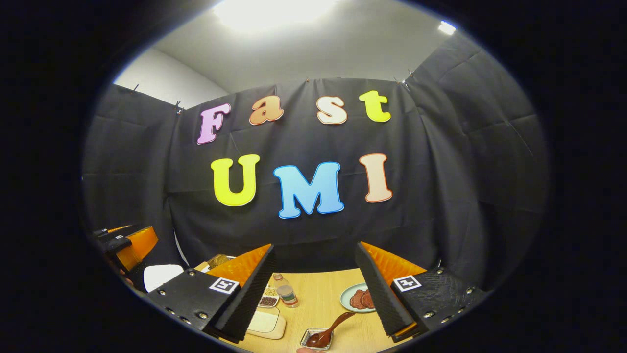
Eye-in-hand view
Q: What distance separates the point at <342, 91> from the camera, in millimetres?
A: 917 mm
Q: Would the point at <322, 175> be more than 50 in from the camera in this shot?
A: no
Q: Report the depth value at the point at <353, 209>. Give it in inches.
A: 30.9 in
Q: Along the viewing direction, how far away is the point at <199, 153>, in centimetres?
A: 78.0 cm
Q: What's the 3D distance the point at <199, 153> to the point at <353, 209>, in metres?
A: 0.994 m
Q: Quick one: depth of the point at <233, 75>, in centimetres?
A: 172.2 cm
